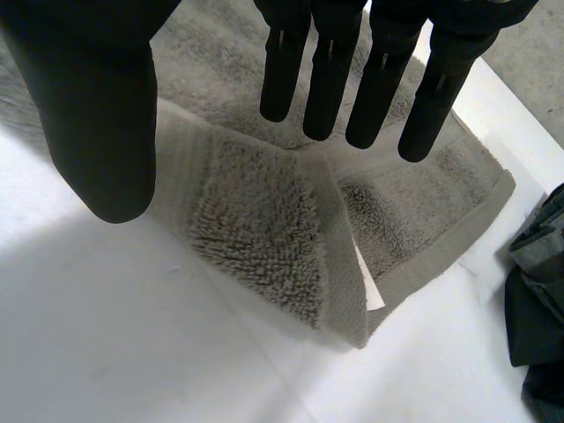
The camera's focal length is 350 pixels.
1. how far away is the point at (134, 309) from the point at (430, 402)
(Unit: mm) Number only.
154
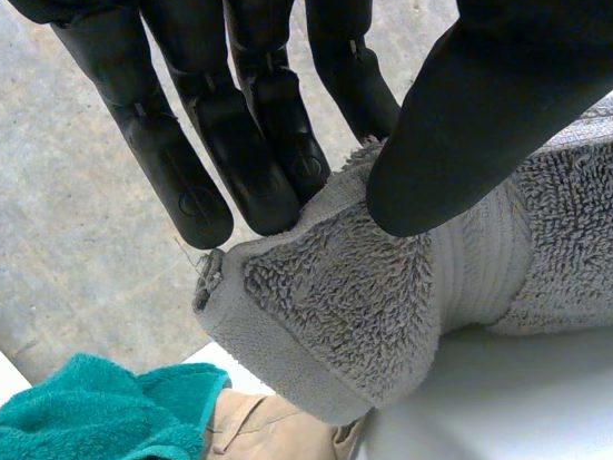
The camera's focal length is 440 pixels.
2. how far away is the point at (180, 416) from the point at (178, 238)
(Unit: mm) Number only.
309
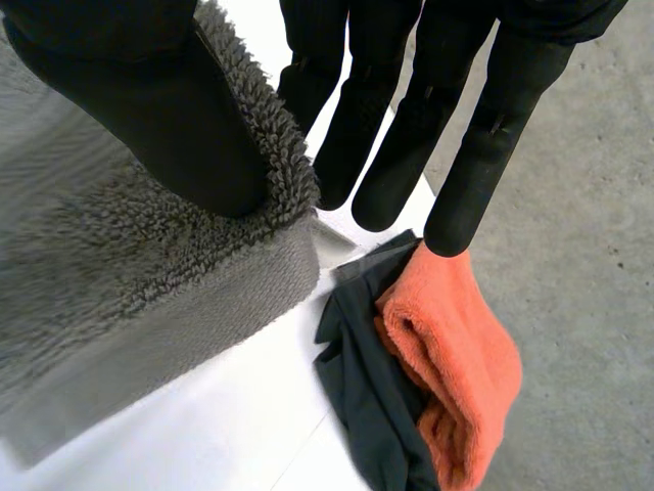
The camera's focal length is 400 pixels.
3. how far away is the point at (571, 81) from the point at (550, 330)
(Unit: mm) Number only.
498
